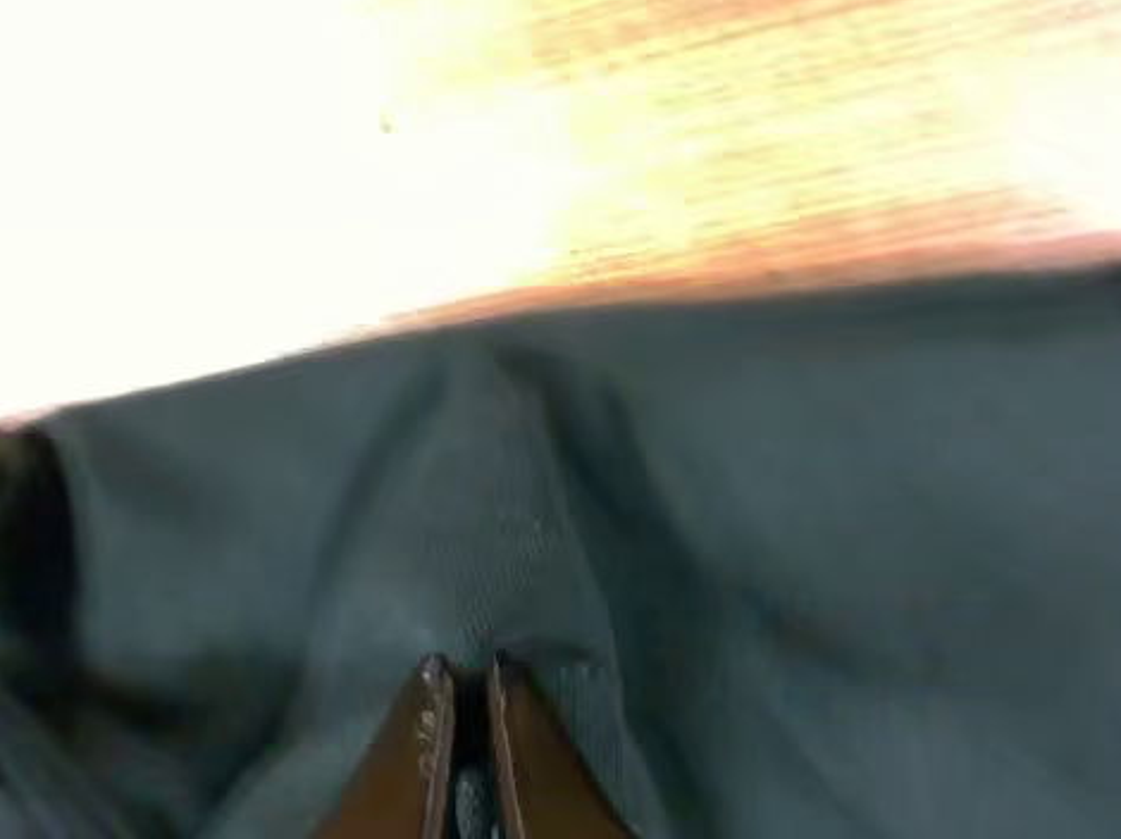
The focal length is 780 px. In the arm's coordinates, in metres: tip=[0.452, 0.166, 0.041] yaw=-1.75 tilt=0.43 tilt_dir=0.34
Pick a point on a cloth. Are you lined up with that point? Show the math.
Cloth: at (840, 527)
Spot straight below the gripper: (528, 612)
Error right in the image ≈ 0.049 m
Error up in the image ≈ 0.013 m
Image right, in the arm's axes = (cos(yaw), sin(yaw)) = (cos(-1.75), sin(-1.75)) = (-0.178, -0.984)
Image up, in the arm's axes = (-sin(yaw), cos(yaw)) = (0.984, -0.178)
Move = error right * image right + error up * image up = 0.049 * (-0.178, -0.984) + 0.013 * (0.984, -0.178) = (0.004, -0.051) m
Goal = tip + move = (0.452, 0.166) + (0.004, -0.051) = (0.456, 0.115) m
Length of the move = sqrt(0.004^2 + (-0.051)^2) = 0.051 m
Lined up (within 0.02 m)? 0.051 >= 0.02, so no
